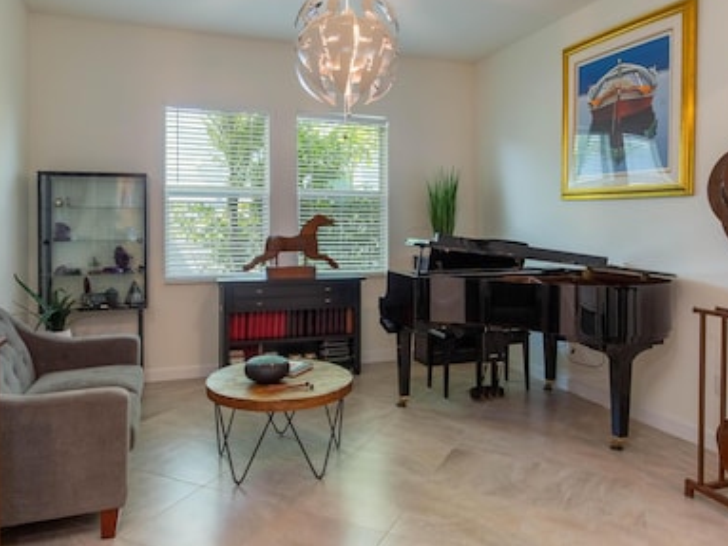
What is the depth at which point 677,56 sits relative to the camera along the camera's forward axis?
3532mm

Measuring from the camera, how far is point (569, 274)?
13.2 feet

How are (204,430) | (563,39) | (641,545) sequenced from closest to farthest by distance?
(641,545) < (204,430) < (563,39)

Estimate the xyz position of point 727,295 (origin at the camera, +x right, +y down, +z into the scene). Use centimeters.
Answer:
(213, 13, 333)

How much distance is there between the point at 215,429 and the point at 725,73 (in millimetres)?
3835

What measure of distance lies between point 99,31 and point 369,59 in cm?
276

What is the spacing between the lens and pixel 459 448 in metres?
3.47

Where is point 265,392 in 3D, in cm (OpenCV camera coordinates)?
(-50, 59, 285)

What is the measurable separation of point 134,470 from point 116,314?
191 cm

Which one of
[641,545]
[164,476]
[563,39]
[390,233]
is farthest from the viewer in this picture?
[390,233]

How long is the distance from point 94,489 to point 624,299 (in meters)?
2.87

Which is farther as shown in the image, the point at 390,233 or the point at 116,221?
the point at 390,233

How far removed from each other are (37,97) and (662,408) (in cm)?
519

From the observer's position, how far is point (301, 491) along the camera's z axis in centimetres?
290

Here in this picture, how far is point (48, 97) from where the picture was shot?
4432mm

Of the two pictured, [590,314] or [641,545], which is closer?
[641,545]

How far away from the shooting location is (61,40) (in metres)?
4.42

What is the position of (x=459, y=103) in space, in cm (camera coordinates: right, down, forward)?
(98, -176, 571)

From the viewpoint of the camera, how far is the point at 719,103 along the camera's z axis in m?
3.31

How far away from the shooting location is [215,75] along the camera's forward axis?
4.86m

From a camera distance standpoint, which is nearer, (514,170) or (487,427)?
(487,427)

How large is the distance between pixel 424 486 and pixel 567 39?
3.57 meters

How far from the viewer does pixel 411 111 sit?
18.1ft
